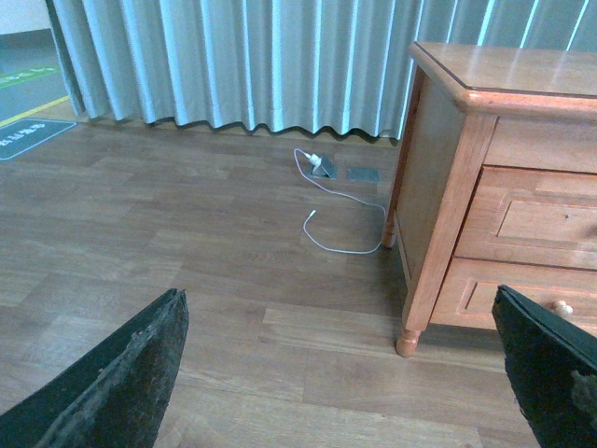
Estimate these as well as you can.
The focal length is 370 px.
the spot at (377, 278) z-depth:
36.6 in
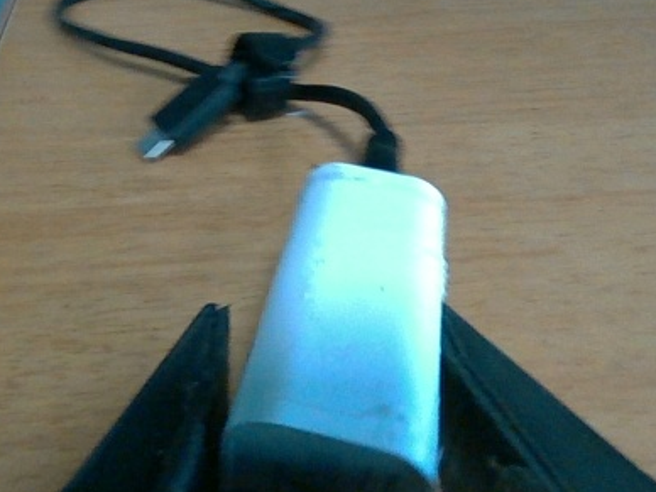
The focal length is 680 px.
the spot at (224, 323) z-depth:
4.0 in
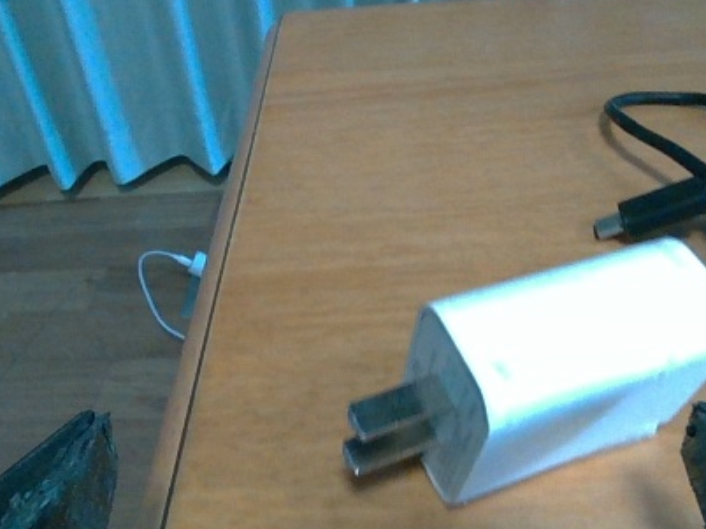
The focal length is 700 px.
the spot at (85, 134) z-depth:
50.6 in
